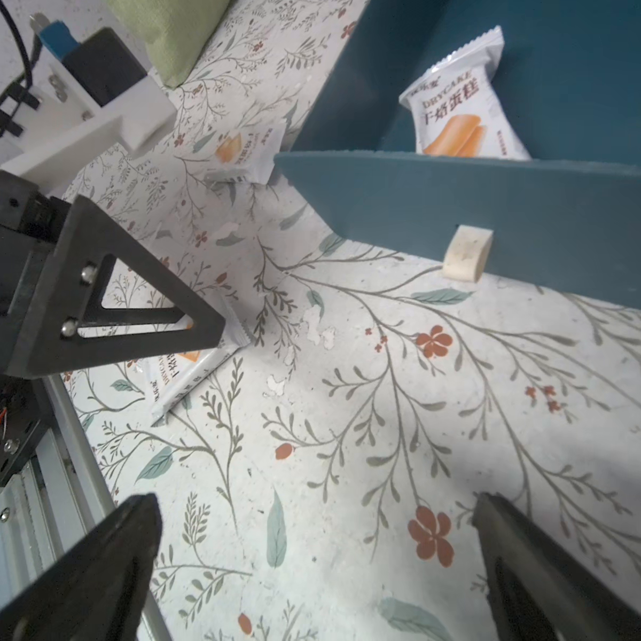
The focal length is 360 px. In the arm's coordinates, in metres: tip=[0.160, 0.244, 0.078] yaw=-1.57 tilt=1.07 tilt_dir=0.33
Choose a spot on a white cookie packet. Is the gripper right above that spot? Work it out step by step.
White cookie packet: at (176, 372)
Going straight down, the gripper lands at: (405, 524)
Offset right in the picture ~ -0.140 m
Offset up in the picture ~ 0.082 m
Picture right, in the arm's axes = (cos(yaw), sin(yaw)) = (cos(-1.57), sin(-1.57)) = (0.001, -1.000)
Picture up, in the arm's axes = (-sin(yaw), cos(yaw)) = (1.000, 0.001)
Move = offset right * picture right + offset up * picture up = -0.140 * (0.001, -1.000) + 0.082 * (1.000, 0.001) = (0.082, 0.140) m
New position = tip + move = (0.160, 0.244) + (0.082, 0.140) = (0.242, 0.384) m
Distance to move = sqrt(0.082**2 + 0.140**2) = 0.162 m
Lined up (within 0.02 m)? 0.162 >= 0.02, so no
